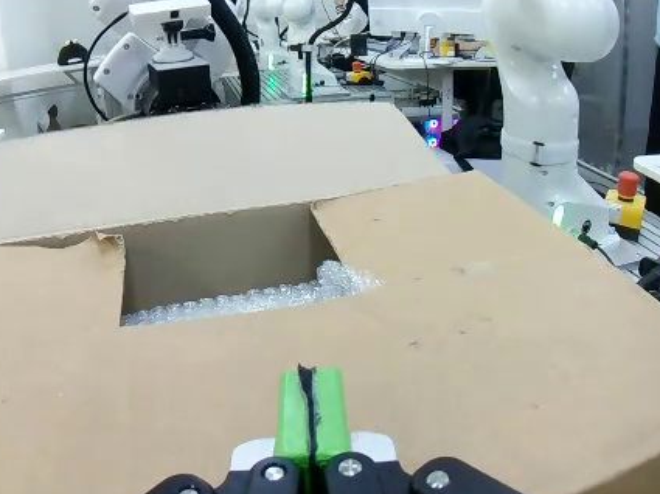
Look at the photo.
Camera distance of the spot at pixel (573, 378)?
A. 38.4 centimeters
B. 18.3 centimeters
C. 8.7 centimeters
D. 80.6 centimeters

B.

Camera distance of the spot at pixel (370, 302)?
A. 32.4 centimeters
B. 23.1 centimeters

B.

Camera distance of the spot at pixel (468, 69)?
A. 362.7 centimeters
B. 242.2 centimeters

B.

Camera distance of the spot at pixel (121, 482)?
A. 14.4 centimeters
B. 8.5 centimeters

A.

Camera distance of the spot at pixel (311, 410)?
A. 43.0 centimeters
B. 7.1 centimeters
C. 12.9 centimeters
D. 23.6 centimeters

C.

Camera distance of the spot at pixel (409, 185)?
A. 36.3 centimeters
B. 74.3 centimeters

A.

